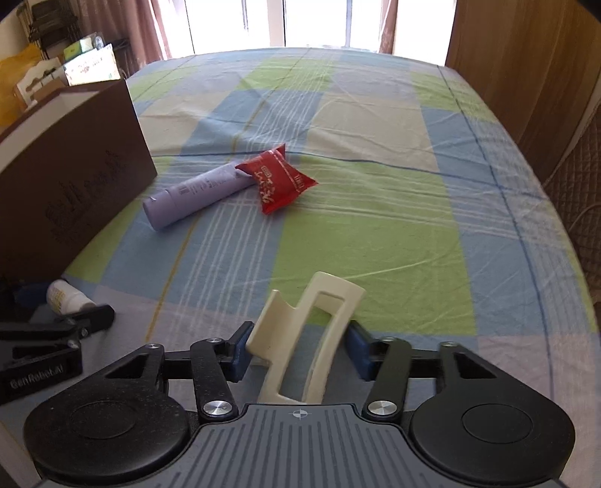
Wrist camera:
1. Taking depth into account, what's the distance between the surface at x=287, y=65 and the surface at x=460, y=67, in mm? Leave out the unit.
426
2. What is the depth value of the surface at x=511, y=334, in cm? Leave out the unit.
15.8
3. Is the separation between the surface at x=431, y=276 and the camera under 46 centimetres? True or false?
True.
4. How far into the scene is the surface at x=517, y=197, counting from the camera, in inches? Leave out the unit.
9.4
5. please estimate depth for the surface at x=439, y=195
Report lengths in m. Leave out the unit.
0.237
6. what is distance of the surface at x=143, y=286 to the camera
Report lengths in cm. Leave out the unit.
19.0
